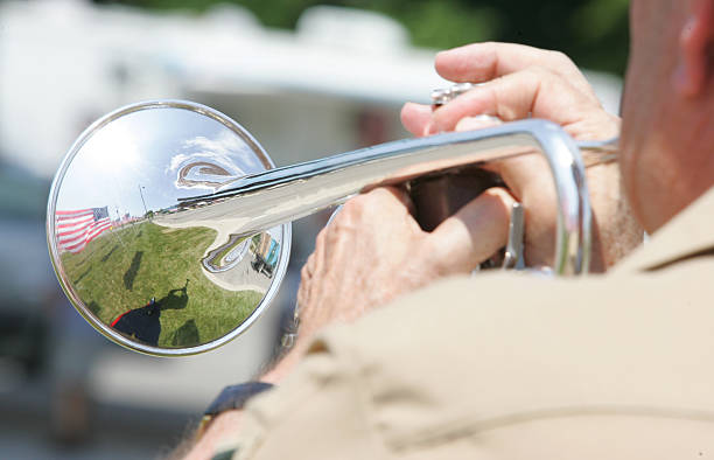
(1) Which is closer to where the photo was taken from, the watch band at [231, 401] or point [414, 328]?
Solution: Of point [414, 328] and the watch band at [231, 401], the one nearer the lens is point [414, 328].
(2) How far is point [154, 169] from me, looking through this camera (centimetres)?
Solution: From the viewpoint of this photo, point [154, 169] is 91.5 cm away.
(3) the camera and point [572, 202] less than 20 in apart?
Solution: no
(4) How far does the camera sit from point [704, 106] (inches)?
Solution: In this image, the depth of point [704, 106] is roughly 27.9 in.
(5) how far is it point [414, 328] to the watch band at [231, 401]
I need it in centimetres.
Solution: The straight-line distance between point [414, 328] and the watch band at [231, 401] is 19.9 cm.
